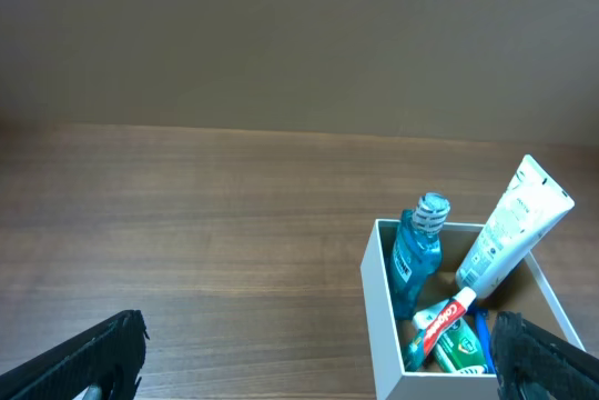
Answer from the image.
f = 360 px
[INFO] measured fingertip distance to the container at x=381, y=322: 31.2 centimetres
